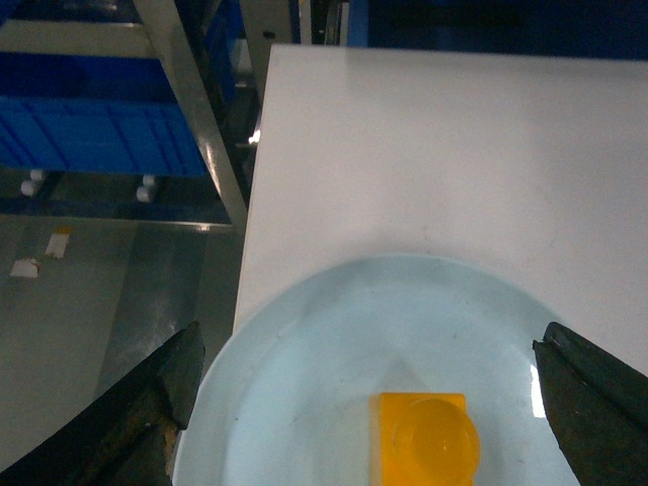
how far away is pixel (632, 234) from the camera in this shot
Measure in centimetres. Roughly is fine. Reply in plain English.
Pixel (632, 234) sits 22 cm from the camera.

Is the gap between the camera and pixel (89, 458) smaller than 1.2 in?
No.

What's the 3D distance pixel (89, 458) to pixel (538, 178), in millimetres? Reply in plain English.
The direct distance between pixel (89, 458) and pixel (538, 178) works out to 240 mm.

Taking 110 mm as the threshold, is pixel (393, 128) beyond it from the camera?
Yes.

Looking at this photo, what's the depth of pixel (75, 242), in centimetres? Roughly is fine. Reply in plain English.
From where the picture was taken, pixel (75, 242) is about 99 cm away.

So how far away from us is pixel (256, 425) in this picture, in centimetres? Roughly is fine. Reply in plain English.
The distance between the lens and pixel (256, 425) is 17 cm.

